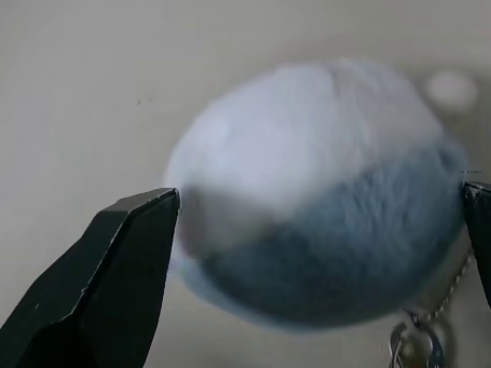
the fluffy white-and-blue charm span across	6.5 cm
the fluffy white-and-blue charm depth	8.5 cm
